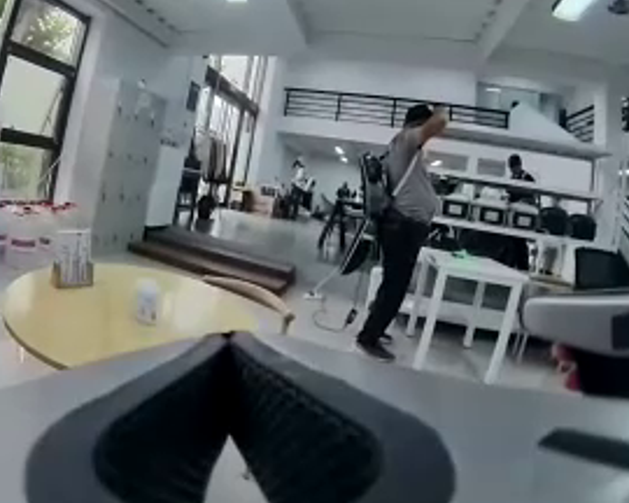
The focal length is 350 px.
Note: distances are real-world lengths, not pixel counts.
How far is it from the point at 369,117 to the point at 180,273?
11.501ft

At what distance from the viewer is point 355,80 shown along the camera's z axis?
4946mm

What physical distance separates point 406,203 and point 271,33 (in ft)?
9.36

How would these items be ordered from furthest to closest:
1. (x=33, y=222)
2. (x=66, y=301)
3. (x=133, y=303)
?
(x=33, y=222) > (x=133, y=303) > (x=66, y=301)

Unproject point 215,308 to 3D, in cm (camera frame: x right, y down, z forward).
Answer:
(-25.1, 15.6, 91.0)

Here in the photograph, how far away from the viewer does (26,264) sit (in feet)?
7.59

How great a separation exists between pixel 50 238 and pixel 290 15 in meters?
3.11

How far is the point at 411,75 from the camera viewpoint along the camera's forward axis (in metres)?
4.83

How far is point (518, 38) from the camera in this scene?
308.3 cm

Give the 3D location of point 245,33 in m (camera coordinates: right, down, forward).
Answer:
(-0.752, -2.671, 3.723)

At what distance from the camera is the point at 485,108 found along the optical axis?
537.2cm

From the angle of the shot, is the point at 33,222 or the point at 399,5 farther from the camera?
the point at 399,5

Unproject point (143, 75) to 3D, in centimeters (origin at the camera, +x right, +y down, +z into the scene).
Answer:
(-209.6, -217.1, 364.0)

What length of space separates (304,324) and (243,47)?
10.710 ft

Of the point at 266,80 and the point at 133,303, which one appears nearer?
the point at 133,303

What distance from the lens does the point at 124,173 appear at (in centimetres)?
324.2

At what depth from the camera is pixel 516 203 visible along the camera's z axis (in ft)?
10.64

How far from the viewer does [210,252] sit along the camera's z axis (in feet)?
12.62

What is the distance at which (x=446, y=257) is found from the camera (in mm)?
2788

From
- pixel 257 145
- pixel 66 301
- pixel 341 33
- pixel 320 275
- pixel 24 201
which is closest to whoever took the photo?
pixel 66 301

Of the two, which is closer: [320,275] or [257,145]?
[320,275]

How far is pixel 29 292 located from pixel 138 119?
321.7 cm

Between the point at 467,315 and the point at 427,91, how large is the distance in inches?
127.55
